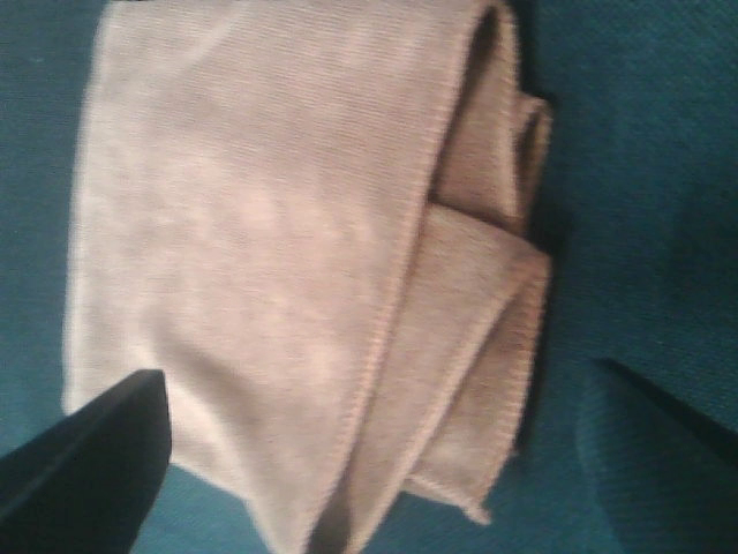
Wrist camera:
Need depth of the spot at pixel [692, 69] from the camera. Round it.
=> ~6 inches
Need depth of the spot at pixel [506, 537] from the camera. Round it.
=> ~8 inches
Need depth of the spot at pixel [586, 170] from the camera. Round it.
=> ~7 inches
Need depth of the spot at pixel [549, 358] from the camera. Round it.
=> ~7 inches
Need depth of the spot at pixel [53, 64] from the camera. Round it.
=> ~10 inches
